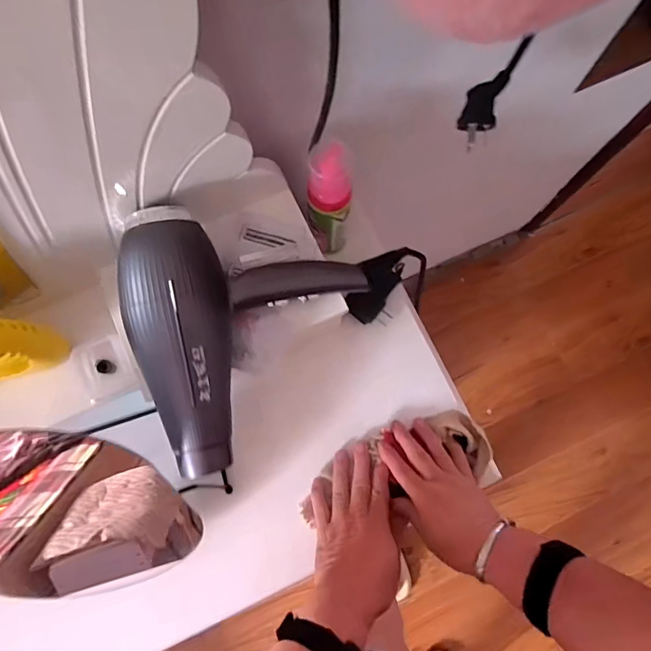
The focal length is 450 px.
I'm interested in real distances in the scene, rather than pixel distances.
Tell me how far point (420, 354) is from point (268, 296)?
224mm

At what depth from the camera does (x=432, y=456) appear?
1.599ft

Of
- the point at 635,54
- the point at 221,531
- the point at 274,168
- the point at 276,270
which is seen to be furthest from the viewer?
the point at 635,54

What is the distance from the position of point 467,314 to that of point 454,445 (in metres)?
0.708

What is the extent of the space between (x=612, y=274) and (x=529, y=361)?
283 mm

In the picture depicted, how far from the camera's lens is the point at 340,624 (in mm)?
396

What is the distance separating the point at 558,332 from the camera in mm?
1118

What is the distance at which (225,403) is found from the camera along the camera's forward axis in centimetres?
36.4

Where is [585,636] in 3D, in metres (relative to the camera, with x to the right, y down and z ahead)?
(0.196, 0.234, 0.340)

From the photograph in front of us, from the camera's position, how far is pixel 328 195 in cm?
43.0

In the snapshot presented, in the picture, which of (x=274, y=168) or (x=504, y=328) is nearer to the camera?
(x=274, y=168)

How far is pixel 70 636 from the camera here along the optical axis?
43.1 cm

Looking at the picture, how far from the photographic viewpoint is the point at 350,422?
1.741ft

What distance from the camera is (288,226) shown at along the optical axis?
43.3 cm

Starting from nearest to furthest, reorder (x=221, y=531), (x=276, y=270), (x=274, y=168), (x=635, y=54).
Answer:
(x=276, y=270)
(x=274, y=168)
(x=221, y=531)
(x=635, y=54)

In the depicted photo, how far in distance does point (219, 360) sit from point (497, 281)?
0.937 metres

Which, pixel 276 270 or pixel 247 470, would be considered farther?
pixel 247 470

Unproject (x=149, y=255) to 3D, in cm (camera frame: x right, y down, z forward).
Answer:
(-13.4, -5.4, 34.4)

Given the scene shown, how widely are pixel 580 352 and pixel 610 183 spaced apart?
15.87 inches

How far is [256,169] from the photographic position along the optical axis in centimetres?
42.8

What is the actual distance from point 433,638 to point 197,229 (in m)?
1.056

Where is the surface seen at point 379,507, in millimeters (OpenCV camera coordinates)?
(56, 189, 468)

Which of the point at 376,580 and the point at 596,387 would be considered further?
the point at 596,387
